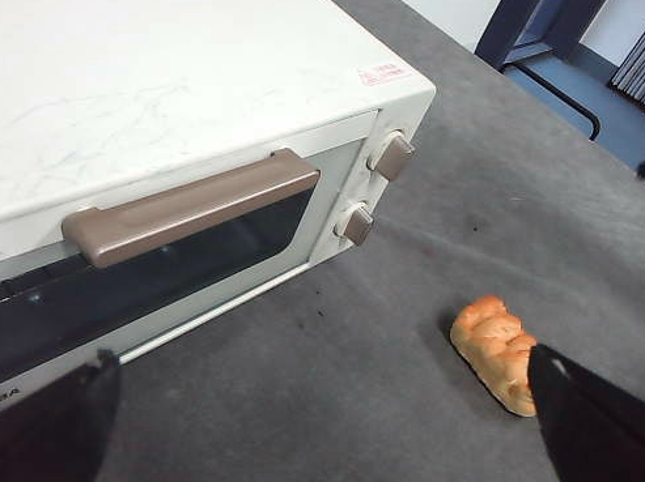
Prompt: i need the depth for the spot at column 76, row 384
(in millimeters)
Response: around 106 mm

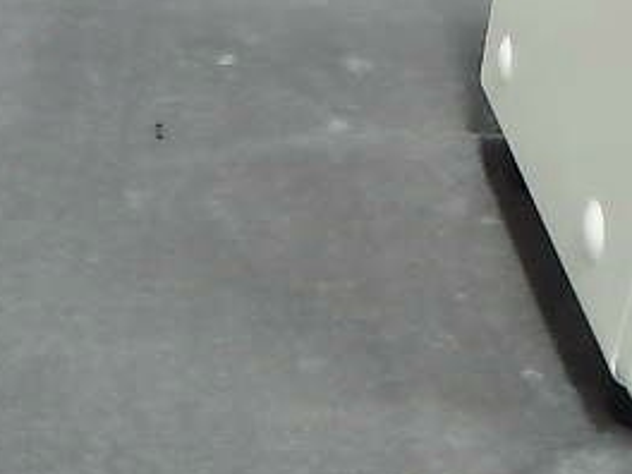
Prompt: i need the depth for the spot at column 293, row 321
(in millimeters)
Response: around 350 mm

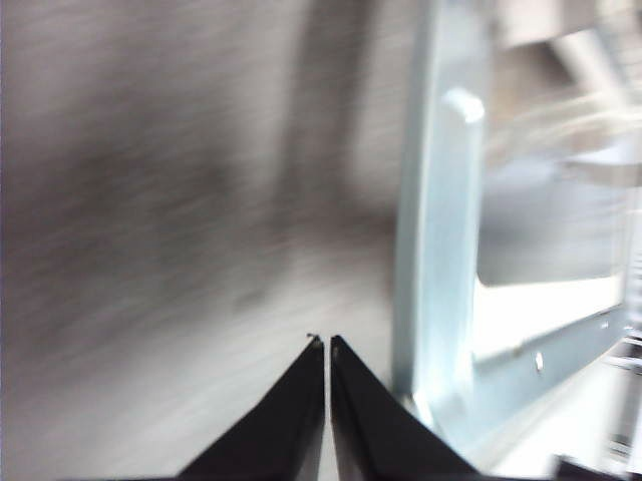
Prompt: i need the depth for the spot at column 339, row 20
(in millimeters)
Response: around 150 mm

